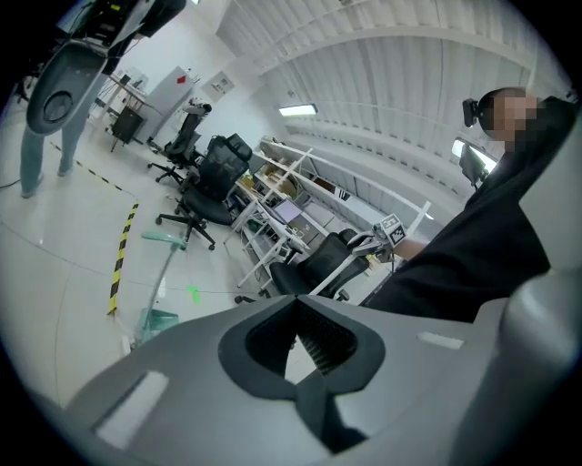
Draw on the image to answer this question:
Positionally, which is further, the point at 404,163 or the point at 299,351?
the point at 404,163

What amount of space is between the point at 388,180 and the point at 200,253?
297.1cm

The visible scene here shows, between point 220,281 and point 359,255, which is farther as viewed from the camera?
point 220,281

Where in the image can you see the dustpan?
(155, 321)

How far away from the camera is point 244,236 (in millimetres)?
2300

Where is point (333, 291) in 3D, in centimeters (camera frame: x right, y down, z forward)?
(37.7, 57.2, 119.0)

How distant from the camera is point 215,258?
1.346 m

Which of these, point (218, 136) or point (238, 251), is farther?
point (238, 251)

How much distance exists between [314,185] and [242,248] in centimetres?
144.3

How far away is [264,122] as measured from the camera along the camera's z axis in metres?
3.072

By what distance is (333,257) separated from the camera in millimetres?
1329

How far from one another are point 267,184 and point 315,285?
1.921 meters

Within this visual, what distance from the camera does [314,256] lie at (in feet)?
4.576

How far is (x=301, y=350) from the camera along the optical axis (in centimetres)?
115.7

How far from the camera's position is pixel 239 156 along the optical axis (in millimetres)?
1409

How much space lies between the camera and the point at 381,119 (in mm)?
1571

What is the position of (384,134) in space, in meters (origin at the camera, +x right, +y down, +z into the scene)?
(1.532, -1.618, 1.769)

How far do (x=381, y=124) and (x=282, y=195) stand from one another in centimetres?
202.7
